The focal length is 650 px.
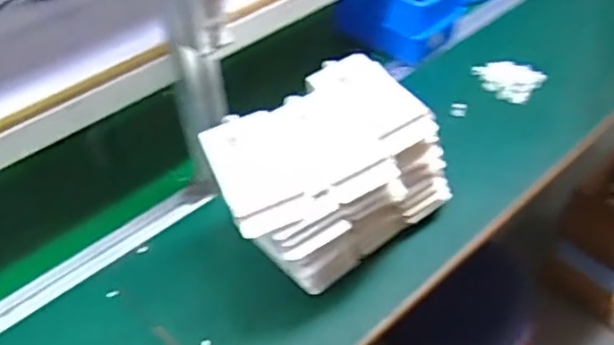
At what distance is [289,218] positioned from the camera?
65.6 cm

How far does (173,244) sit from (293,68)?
1.368ft

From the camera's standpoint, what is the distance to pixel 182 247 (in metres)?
0.815

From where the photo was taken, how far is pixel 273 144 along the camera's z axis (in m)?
0.718

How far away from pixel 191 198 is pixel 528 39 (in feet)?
2.565

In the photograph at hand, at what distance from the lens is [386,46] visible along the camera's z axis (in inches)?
42.62

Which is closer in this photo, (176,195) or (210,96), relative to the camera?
(210,96)

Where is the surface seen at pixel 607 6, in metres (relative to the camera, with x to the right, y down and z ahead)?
(0.667, -0.369, 1.433)

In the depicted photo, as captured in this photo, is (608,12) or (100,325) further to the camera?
(608,12)

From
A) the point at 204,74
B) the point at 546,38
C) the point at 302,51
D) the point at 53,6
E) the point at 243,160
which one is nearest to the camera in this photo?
the point at 243,160

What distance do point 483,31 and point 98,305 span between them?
81.7 cm

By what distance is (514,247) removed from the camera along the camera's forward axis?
1.447 meters

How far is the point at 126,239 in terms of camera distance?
85.2 centimetres

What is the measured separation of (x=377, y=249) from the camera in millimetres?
802

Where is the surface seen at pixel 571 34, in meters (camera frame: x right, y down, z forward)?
(0.563, -0.295, 1.374)

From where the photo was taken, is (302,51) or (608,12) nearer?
(302,51)

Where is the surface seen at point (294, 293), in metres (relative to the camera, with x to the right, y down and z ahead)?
(-0.016, 0.146, 0.774)

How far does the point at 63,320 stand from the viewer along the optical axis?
0.742 m

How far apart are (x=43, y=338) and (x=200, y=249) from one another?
20.4cm

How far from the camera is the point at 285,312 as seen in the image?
76.0 cm

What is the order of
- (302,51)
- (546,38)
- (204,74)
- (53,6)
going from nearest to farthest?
(204,74) < (53,6) < (302,51) < (546,38)

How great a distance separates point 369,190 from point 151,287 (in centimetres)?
29.6

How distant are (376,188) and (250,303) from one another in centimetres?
20.9
